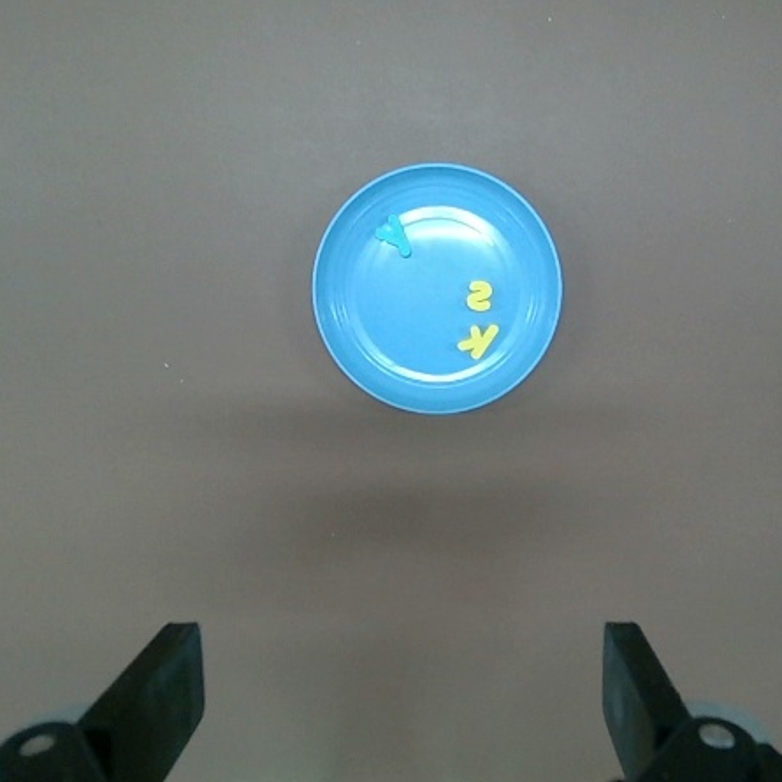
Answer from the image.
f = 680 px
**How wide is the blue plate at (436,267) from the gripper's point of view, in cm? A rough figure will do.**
Approx. 20 centimeters.

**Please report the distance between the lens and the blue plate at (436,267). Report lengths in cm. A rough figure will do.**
Approx. 55 centimeters.

